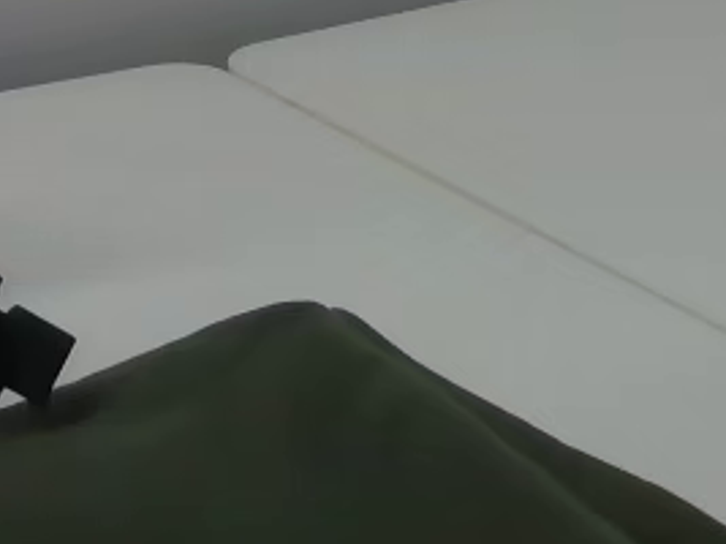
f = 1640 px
**Question:** Check if the spot at pixel <286, 431> is closer to camera than the spot at pixel <444, 284>. (Y/N)
**Answer:** Y

**Question:** What's the range from the camera to the spot at pixel <564, 112> (inches)?
**Answer:** 28.8

**Question:** Depth to the spot at pixel <267, 102>, please. Report lengths in inches.
**Answer:** 29.9

**Question:** Between the spot at pixel <640, 118> and the spot at pixel <74, 458>, which is at greater depth?
**Answer:** spot at pixel <640, 118>

**Question:** Range to the spot at pixel <240, 142> (inches)?
**Answer:** 27.9

